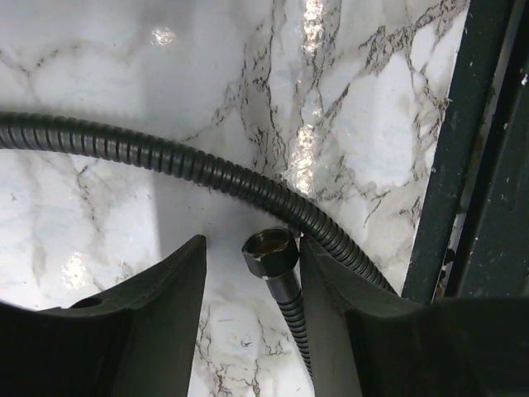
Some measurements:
* **gripper advance to level with the ribbed black hose located at (x=22, y=130):** 0.6 in
* **the black pipe fitting located at (x=270, y=252) lateral offset from jaws:** 0.3 in to the right
